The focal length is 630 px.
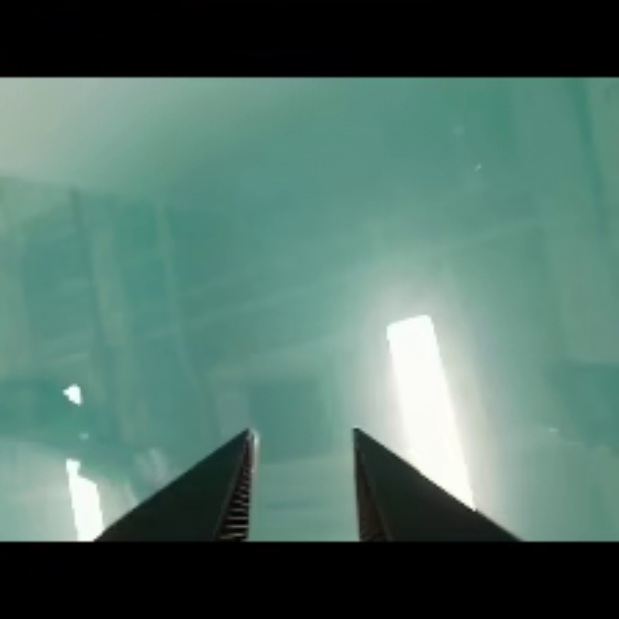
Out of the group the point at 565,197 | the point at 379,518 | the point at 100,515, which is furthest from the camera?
the point at 100,515

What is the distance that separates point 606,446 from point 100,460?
30.7 centimetres

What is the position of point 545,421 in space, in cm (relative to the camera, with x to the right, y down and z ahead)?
(12.8, 3.6, 29.3)

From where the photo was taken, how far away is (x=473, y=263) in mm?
307

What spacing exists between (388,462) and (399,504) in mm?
24

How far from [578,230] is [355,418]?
14.1 centimetres

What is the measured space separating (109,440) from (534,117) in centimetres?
31.7

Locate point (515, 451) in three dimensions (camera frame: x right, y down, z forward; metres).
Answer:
(0.117, 0.051, 0.300)

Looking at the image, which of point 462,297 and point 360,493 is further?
point 462,297

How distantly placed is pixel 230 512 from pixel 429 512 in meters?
0.053

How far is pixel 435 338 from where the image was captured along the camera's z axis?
1.038ft

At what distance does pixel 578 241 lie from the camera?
28.4 cm

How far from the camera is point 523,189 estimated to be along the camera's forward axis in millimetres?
295

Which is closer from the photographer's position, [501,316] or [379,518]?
[379,518]

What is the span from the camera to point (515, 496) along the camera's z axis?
301 mm

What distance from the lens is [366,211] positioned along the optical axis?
33.5 cm

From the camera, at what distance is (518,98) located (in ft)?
0.967

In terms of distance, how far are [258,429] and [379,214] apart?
0.139 m

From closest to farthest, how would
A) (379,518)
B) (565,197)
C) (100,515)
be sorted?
1. (379,518)
2. (565,197)
3. (100,515)

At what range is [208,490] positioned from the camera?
15.0 centimetres

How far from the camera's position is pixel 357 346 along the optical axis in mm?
337

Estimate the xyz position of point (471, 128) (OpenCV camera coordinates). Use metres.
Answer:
(0.098, -0.104, 0.306)
